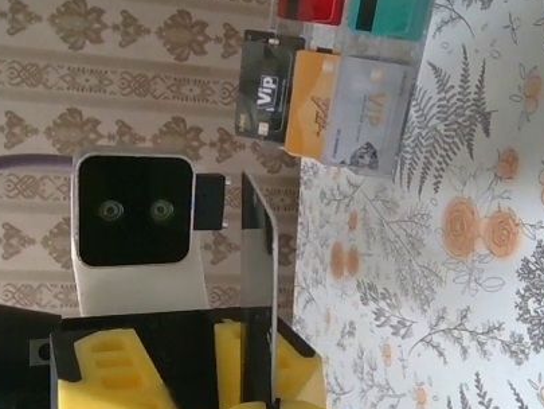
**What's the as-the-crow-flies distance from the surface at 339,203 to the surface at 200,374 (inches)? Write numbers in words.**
fifteen inches

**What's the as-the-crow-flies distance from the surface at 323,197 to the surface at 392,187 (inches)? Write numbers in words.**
seven inches

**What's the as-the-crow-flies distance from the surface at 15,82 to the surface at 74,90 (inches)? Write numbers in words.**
three inches

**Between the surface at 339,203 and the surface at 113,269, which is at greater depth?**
the surface at 339,203

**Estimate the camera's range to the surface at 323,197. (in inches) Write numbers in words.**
twenty-four inches

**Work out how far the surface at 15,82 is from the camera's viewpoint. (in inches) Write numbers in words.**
twenty-six inches

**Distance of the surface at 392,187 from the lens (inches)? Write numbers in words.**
seventeen inches

